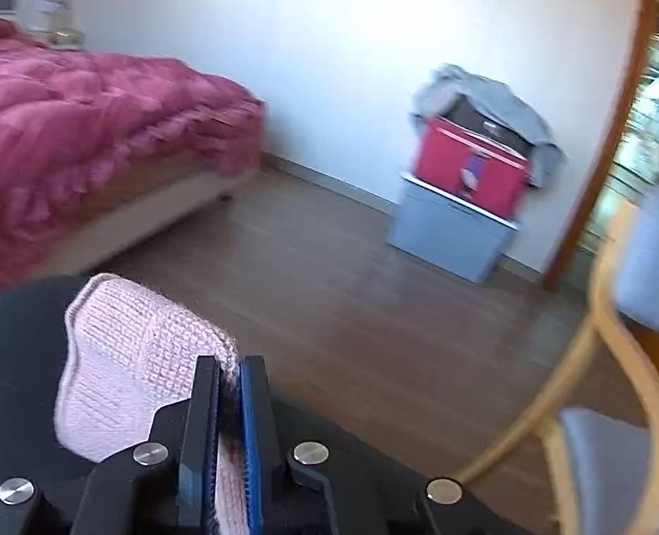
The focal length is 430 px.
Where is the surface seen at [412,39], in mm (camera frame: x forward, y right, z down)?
(1889, 457, -1084)

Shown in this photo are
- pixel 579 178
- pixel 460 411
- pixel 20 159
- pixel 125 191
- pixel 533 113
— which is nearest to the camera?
pixel 20 159

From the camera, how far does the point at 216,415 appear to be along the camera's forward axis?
0.085 m

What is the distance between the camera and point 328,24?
1.955m

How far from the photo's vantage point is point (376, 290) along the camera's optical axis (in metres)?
1.632

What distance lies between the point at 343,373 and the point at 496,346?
72.4cm

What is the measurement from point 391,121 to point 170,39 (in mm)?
1370

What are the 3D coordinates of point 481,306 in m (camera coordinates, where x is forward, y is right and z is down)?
(1.797, 0.666, 0.168)

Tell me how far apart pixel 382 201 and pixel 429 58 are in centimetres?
78.8

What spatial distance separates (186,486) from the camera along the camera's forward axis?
0.211 feet

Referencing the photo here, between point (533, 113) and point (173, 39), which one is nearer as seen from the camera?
point (533, 113)

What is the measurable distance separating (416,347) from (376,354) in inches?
6.89

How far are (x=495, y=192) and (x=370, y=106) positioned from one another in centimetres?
78.6

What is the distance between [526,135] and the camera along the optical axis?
154.8 centimetres

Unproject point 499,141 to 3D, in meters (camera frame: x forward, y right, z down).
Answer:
(1.627, 0.714, -0.492)

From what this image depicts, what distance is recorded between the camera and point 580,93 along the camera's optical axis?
175.4 cm

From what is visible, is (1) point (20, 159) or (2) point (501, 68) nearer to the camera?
(1) point (20, 159)

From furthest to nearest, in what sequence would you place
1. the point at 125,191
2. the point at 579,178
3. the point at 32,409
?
the point at 579,178, the point at 125,191, the point at 32,409

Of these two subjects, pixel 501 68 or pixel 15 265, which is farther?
pixel 501 68

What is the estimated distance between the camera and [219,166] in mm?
1411

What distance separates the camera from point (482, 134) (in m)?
1.645

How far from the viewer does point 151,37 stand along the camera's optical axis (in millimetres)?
2183

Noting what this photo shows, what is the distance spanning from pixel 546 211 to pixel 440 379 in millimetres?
1235
